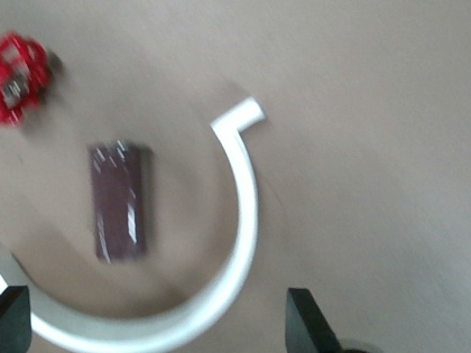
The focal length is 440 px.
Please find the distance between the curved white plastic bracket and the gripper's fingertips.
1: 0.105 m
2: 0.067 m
1
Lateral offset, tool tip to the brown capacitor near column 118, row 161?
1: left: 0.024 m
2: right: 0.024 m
1
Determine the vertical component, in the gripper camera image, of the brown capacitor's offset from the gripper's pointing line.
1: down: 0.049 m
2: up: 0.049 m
2
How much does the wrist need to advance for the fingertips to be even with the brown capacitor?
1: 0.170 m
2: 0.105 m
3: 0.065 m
3
